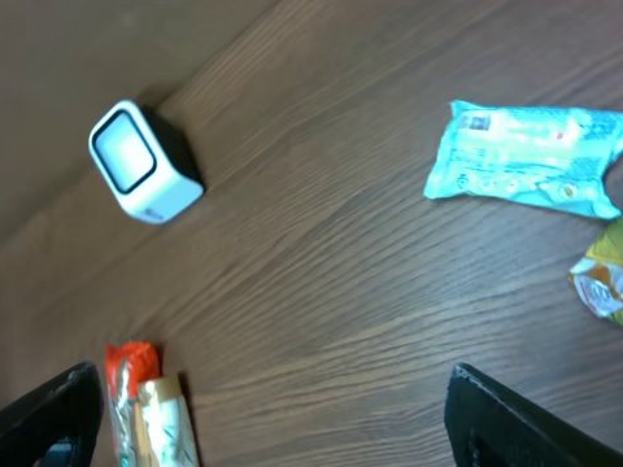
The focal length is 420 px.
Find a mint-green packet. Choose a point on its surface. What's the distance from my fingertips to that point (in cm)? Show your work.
Where the fingertips would meet: at (270, 386), depth ~ 9.5 cm
Mint-green packet: at (525, 155), depth ~ 30.0 cm
Forward = object depth - fingertip depth = 30.0 - 9.5 = 20.5 cm
Right of the fingertips ~ 18.2 cm
Down from the fingertips ~ -9.0 cm
Total distance = sqrt(forward**2 + right**2 + down**2) = sqrt(20.5**2 + 18.2**2 + (-9.0)**2) = 28.9 cm
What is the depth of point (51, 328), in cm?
65.7
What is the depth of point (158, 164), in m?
0.462
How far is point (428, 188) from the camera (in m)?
0.353
